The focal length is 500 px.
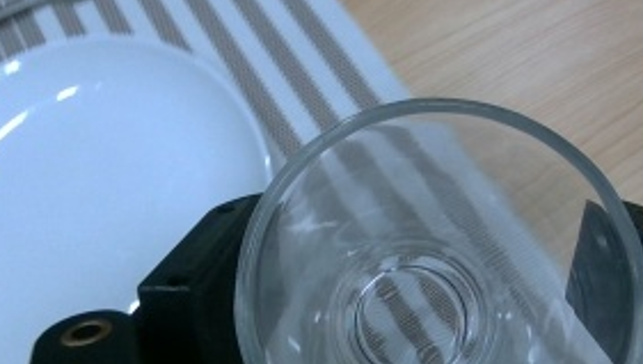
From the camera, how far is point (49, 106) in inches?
11.18

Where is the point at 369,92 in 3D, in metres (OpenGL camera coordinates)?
(0.026, 0.046, -0.260)

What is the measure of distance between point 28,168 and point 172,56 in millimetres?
95

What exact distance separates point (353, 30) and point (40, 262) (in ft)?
0.65

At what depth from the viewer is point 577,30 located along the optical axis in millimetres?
250

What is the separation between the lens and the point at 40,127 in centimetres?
28.2

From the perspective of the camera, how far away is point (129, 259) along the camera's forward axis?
252mm

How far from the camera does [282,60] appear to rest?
276 mm

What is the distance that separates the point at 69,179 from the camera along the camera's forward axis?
10.68 inches

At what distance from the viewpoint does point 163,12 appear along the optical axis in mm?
302

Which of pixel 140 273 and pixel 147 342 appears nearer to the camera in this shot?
pixel 147 342

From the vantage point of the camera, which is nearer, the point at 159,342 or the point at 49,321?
the point at 159,342

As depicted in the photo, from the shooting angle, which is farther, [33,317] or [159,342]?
[33,317]

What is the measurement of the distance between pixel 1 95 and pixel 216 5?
12.1 centimetres

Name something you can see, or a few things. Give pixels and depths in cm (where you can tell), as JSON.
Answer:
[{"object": "plate", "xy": [44, 202], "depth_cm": 27.0}, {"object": "glass", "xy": [401, 133]}]

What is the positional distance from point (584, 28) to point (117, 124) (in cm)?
24.9

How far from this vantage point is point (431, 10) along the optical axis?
270mm

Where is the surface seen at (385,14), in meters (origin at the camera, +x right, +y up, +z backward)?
(0.036, 0.091, -0.274)
